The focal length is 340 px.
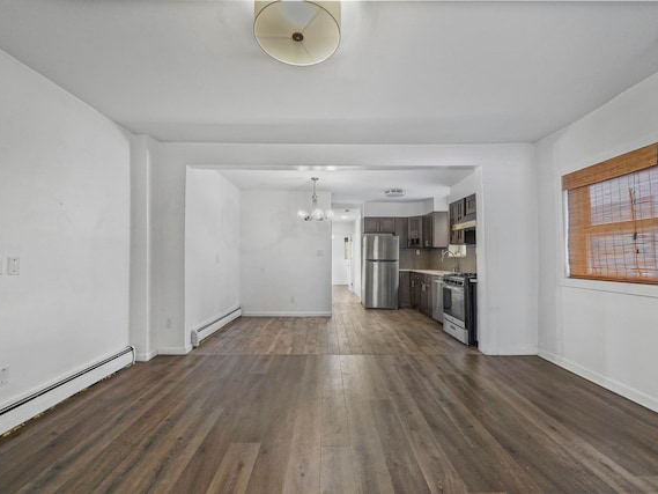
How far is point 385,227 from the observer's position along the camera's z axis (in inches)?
312

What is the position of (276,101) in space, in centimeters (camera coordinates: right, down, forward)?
(-44, -123, 286)

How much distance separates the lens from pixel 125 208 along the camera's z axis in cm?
365

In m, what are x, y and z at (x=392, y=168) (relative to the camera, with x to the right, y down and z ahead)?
(0.78, -0.95, 4.07)

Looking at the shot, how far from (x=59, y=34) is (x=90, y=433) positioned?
8.21 ft

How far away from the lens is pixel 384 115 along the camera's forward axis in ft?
10.2

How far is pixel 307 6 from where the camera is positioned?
1.67 metres

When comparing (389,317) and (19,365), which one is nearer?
(19,365)

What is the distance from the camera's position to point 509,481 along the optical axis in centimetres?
172

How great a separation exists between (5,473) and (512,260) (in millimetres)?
4558

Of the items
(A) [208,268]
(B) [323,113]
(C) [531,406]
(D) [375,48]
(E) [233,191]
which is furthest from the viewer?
(E) [233,191]

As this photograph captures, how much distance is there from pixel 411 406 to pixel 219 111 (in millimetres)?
2999

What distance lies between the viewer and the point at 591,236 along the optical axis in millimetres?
3139

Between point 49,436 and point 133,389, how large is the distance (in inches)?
30.6

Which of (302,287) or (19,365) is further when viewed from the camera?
(302,287)

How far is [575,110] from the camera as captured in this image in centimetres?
305

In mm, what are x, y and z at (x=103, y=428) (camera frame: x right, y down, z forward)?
(-1515, 1222, 2293)

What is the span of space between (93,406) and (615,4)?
169 inches

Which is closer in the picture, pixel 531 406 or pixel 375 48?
pixel 375 48

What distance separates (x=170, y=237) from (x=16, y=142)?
1.77m

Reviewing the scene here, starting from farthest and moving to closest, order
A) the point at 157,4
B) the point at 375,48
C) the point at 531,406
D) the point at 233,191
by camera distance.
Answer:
the point at 233,191, the point at 531,406, the point at 375,48, the point at 157,4

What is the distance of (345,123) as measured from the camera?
330 cm

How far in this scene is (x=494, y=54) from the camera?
220 cm
